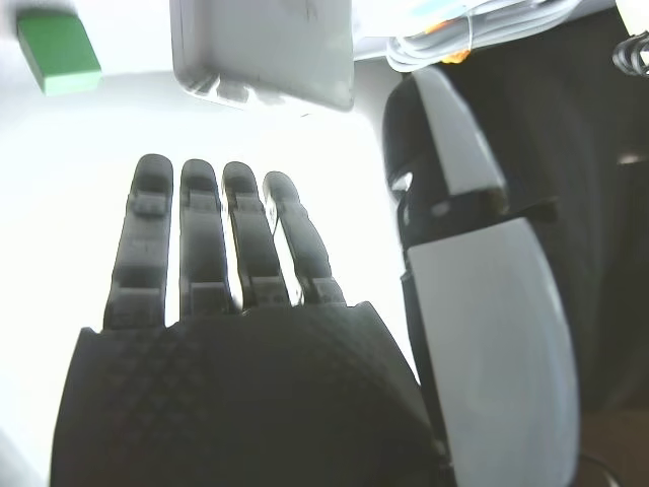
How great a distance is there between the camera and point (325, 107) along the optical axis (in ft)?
0.459

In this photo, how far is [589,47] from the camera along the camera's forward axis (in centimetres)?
54.6

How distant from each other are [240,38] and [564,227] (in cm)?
85.3

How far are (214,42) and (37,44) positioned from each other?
143 millimetres

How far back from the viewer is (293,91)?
4.97 inches

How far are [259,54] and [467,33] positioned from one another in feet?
0.923

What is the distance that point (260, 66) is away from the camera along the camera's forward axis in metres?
0.115

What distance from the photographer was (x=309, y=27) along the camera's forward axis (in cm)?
12.8

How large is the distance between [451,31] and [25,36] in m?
0.326

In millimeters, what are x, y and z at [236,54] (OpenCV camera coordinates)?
(-31, -68, 108)

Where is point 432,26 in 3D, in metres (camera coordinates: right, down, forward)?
(0.098, -0.211, 0.291)

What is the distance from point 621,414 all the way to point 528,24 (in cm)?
114.0

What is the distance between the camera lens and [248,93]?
119mm

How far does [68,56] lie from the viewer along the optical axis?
0.172 m

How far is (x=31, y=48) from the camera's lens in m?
0.163

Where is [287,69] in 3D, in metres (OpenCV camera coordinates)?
(-0.016, -0.071, 0.123)

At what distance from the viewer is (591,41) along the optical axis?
541 mm

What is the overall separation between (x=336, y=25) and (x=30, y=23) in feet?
0.553
